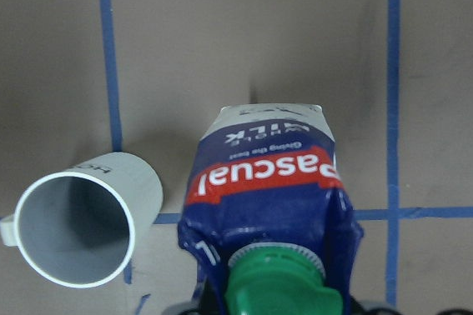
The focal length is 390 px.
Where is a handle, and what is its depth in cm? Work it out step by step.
Position in the image: (5, 222)
Edges: (5, 216), (9, 245)
Size in the image = √((9 − 5)² + (245 − 216)²) = 29 px
Physical size ≈ 2.3 cm
Depth = focal length × physical size ÷ size in the image = 390 × 2.3 ÷ 29 = 30.9 cm
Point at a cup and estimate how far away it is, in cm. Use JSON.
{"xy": [79, 222], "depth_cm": 34.0}
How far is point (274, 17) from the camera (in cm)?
32.6
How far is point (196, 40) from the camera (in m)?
0.333
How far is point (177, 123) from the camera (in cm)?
34.5
